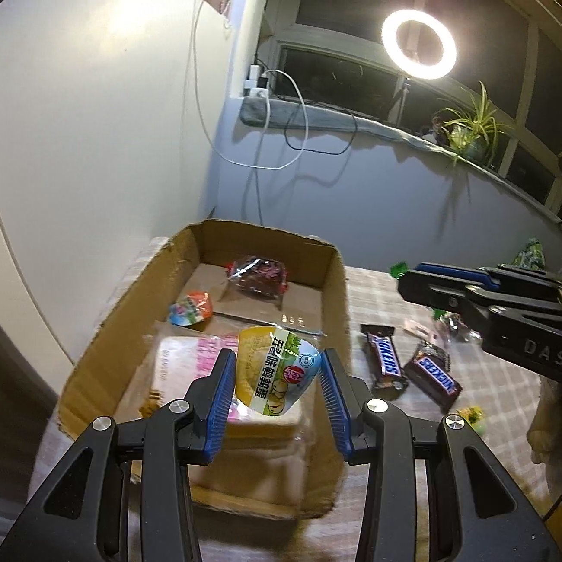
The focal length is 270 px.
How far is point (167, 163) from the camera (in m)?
0.356
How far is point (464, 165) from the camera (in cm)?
59.0
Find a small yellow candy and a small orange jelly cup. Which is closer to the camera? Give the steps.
Small yellow candy: at (474, 417), depth ~ 19.5 cm
Small orange jelly cup: at (193, 307), depth ~ 24.1 cm
Depths: 19.5 < 24.1
Closer: small yellow candy
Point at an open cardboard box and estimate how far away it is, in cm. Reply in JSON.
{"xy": [337, 277], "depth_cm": 25.9}
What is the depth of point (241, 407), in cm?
16.0
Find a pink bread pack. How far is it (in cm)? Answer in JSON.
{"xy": [193, 359], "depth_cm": 17.0}
